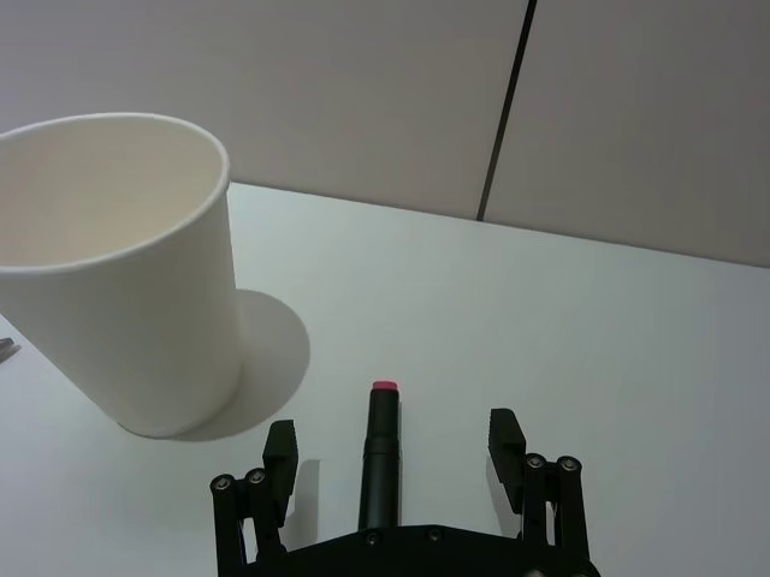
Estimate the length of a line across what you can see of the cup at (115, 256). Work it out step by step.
Actual size ≈ 13.7 cm
Edge pixels: (107, 114), (126, 428)
Apparent size = sqrt((126 - 107)^2 + (428 - 114)^2) = 315 px
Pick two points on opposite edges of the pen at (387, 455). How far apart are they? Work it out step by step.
Actual size ≈ 1.5 cm
Edge pixels: (364, 455), (400, 456)
Apparent size = sqrt((400 - 364)^2 + (456 - 455)^2) = 36 px
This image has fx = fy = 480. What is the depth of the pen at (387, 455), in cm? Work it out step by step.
Depth = focal length * actual size / apparent size = 480 * 1.5 / 36 = 20.0 cm
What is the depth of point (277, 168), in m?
0.360
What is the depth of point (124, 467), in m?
0.216
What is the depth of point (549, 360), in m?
0.263
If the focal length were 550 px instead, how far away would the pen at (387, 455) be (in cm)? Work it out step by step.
Depth = focal length * actual size / apparent size = 550 * 1.5 / 36 = 22.9 cm
